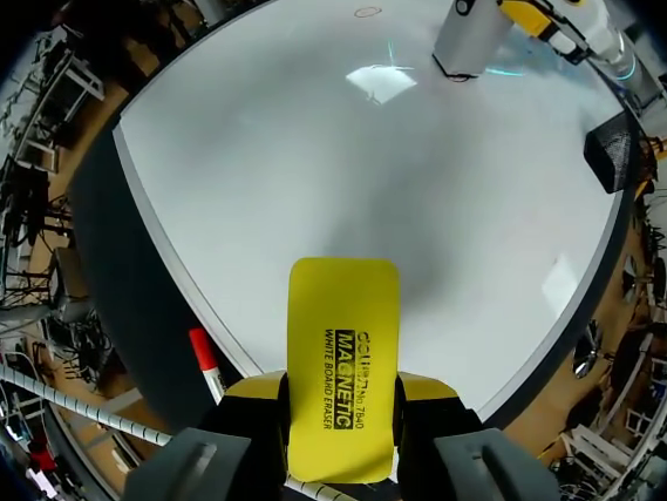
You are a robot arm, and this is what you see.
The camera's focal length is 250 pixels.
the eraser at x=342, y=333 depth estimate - 3.7in
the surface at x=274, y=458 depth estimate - 2.2in
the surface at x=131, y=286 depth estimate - 7.8in
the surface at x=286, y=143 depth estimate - 7.7in
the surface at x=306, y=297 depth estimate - 3.8in
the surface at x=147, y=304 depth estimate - 7.7in
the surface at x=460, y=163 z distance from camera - 7.2in
